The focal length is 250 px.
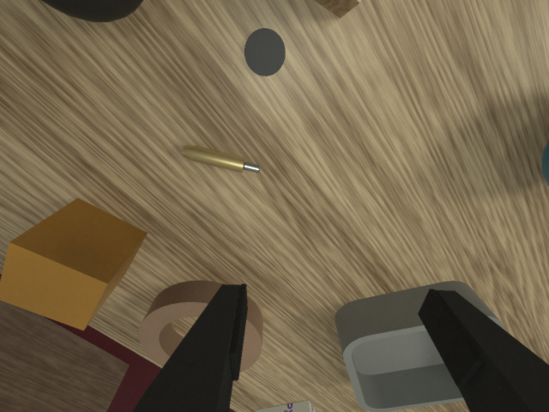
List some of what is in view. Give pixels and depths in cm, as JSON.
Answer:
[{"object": "plug", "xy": [218, 159], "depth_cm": 16.1}, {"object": "cube", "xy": [69, 263], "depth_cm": 15.0}, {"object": "tray", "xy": [397, 358], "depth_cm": 27.4}, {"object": "coin", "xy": [264, 51], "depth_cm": 14.0}]

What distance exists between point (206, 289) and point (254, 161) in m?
0.120

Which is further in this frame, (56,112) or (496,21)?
(56,112)

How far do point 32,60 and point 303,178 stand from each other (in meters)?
0.175

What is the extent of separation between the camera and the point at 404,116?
0.158 meters

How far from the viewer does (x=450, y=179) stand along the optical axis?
17.8 centimetres

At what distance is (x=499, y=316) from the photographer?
24.5cm

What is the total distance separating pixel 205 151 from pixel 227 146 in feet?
0.050

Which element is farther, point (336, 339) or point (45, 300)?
point (336, 339)

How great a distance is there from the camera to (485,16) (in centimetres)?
13.3

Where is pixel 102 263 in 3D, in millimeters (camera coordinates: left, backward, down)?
(110, -161, 36)

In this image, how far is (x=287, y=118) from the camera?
15.9cm

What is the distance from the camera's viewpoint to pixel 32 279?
152 mm

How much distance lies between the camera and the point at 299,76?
0.148 metres

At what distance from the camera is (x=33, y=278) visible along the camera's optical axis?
152 millimetres

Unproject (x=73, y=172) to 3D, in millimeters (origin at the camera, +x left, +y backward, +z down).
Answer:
(141, -177, -24)

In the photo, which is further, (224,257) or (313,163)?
(224,257)

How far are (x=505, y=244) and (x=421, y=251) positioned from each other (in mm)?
66
